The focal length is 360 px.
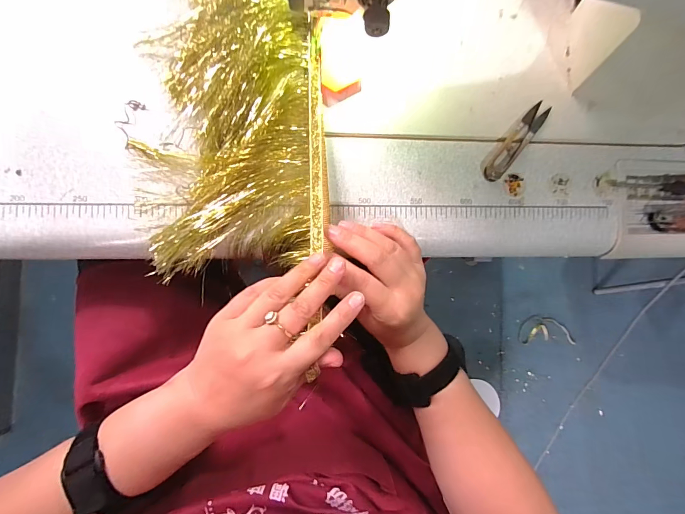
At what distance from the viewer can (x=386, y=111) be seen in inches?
13.69

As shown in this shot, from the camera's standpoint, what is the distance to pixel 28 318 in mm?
914

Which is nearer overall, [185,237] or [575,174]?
[185,237]

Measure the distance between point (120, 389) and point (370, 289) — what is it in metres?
0.294

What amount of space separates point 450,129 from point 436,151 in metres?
0.030

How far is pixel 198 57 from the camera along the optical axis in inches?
12.35

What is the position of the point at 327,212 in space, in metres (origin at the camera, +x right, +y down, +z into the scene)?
(-0.014, -0.039, 0.314)

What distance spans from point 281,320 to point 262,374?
1.49 inches

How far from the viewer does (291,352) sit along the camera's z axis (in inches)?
9.46

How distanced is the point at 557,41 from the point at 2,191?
1.778 ft

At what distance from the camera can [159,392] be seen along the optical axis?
10.62 inches

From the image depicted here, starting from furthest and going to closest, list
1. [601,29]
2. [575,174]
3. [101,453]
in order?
1. [575,174]
2. [601,29]
3. [101,453]

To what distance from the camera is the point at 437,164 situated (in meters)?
0.348

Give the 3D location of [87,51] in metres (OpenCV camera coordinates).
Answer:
(-0.255, -0.205, 0.355)

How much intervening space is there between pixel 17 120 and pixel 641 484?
172.6 cm

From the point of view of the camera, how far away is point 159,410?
25.9 cm

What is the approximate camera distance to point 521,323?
3.467ft

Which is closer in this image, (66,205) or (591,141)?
(66,205)

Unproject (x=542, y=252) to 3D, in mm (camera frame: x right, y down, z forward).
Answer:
(206, -4, 368)

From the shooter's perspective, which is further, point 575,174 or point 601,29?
point 575,174

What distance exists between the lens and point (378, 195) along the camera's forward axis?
0.341 m

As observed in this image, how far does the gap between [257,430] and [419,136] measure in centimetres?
33.9

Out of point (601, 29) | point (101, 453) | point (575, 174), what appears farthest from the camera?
point (575, 174)
